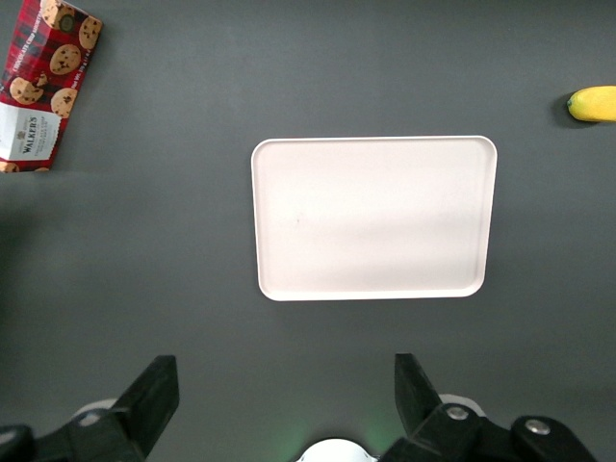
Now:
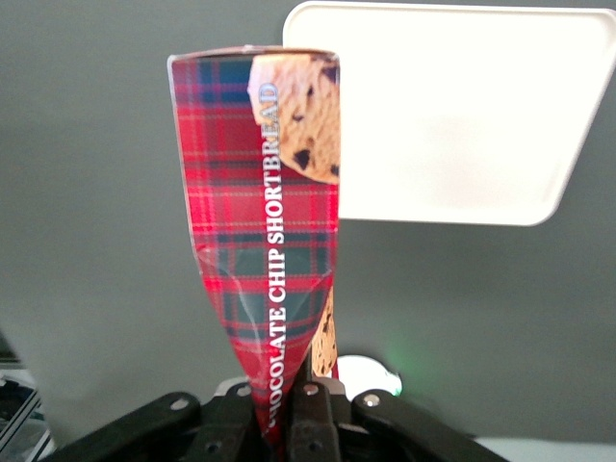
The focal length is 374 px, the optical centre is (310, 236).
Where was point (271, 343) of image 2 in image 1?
moved
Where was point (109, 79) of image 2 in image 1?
[108, 204]
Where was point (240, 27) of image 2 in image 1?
[213, 161]
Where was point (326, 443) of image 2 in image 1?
on the gripper
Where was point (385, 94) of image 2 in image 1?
[331, 203]
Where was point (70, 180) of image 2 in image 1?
[66, 289]
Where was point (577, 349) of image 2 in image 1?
hidden
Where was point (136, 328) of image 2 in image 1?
hidden
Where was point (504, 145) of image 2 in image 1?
[434, 236]
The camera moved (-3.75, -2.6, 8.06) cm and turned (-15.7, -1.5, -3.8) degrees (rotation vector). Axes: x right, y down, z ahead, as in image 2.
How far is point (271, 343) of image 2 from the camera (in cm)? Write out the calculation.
Same point in image 1: it moved, so can't triangulate
Estimated depth ≈ 9.8 cm
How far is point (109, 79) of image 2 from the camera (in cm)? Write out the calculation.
Same point in image 1: (108, 204)
Lens distortion: small
Without the rotation = (108, 204) rotated by (15.7, 1.5, 3.8) degrees = (113, 83)
Disparity in x = 113 - 109 = 4 px, too small to triangulate
Estimated depth ≈ 46.6 cm
